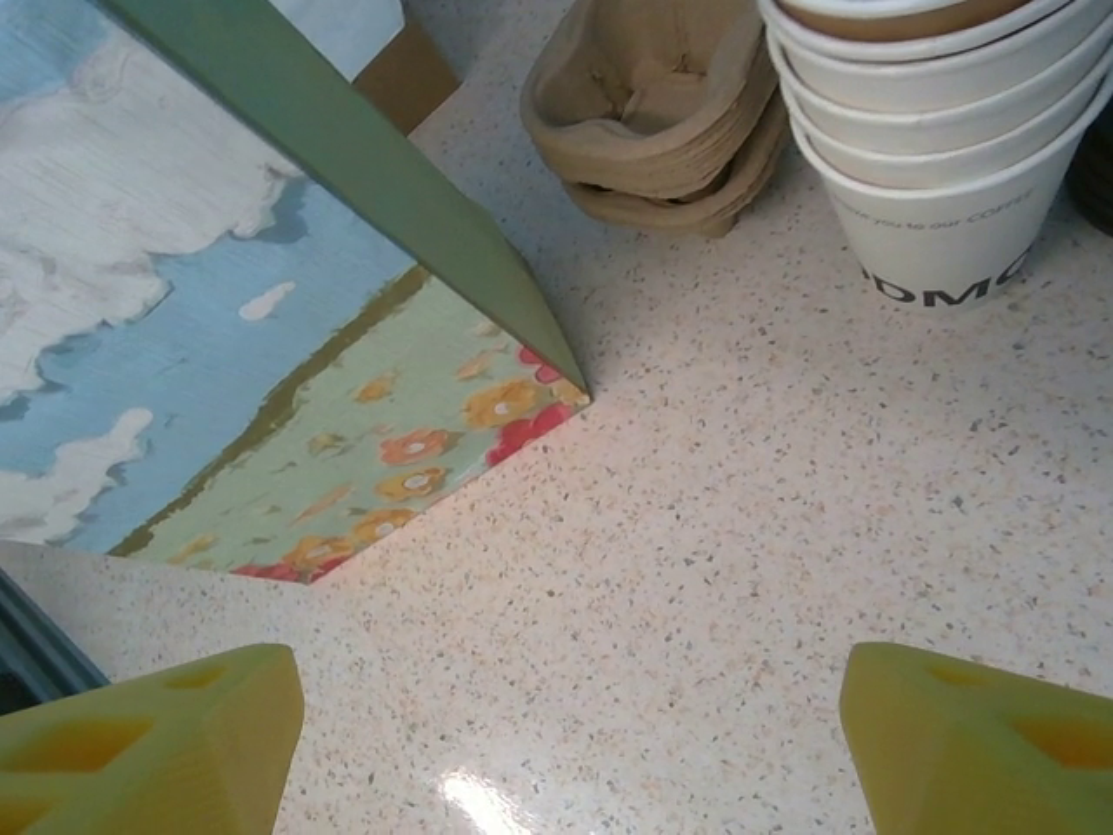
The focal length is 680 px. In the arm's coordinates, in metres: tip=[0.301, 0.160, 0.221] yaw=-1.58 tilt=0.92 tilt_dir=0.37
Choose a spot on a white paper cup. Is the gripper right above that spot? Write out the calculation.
White paper cup: pixel (948, 82)
Going straight down, the gripper lands at: (806, 684)
Offset right in the picture ≈ 0.073 m
Offset up in the picture ≈ 0.128 m
Picture right, in the arm's axes = (cos(yaw), sin(yaw)) = (cos(-1.58), sin(-1.58)) = (-0.009, -1.000)
Picture up, in the arm's axes = (-sin(yaw), cos(yaw)) = (1.000, -0.009)
Move = offset right × picture right + offset up × picture up = 0.073 × (-0.009, -1.000) + 0.128 × (1.000, -0.009) = (0.127, -0.074) m
Target = tip + move = (0.301, 0.160) + (0.127, -0.074) = (0.428, 0.086) m
Length of the move = √(0.127² + (-0.074)²) = 0.147 m
Lined up (within 0.02 m)? 0.147 ≥ 0.02, so no
